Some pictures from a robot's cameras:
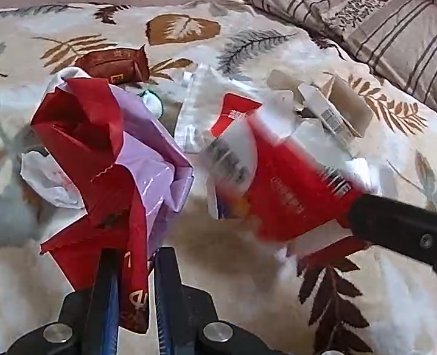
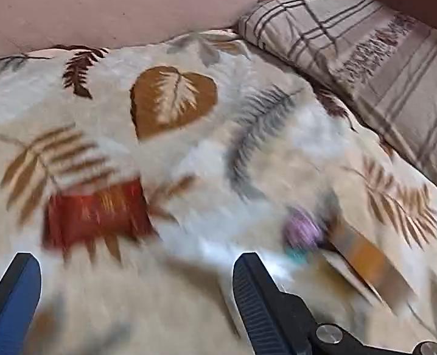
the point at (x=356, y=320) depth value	0.290 meters
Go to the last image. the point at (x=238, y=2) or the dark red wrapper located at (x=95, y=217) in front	The dark red wrapper located at (x=95, y=217)
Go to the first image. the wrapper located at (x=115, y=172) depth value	0.100 meters
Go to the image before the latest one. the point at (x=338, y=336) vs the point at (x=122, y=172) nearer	The point at (x=122, y=172)
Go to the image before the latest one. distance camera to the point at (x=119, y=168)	0.100 meters
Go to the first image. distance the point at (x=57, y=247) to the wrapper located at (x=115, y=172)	0.035 meters
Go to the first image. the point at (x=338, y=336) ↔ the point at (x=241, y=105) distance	0.180 meters
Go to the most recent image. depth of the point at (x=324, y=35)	0.599 meters
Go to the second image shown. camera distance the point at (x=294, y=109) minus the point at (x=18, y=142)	0.200 meters
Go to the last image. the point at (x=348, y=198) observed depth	0.396 meters
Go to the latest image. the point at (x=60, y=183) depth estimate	0.283 meters
